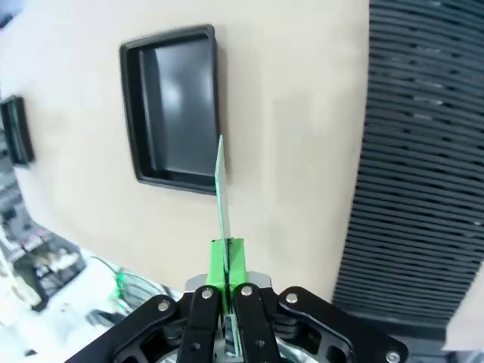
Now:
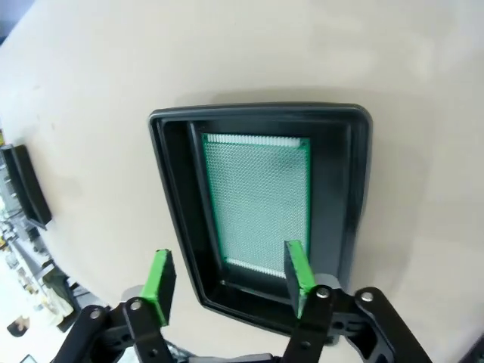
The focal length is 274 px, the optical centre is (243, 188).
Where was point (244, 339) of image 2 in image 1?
[172, 231]
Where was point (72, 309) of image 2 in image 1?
[39, 298]
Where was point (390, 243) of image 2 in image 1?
[248, 106]
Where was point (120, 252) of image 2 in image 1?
[87, 169]
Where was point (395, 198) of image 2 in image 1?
[244, 76]
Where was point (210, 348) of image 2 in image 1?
[149, 255]
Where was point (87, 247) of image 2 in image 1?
[61, 177]
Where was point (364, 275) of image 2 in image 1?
[237, 136]
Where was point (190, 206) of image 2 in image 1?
[136, 99]
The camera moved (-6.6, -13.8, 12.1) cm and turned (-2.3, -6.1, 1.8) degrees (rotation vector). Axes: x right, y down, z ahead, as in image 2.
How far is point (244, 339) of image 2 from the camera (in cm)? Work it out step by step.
Same point in image 1: (172, 231)
Lens distortion: too large to triangulate
Depth ~ 31.0 cm
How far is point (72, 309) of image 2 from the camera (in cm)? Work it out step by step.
Same point in image 1: (39, 298)
Lens distortion: too large to triangulate
Depth ~ 225.6 cm
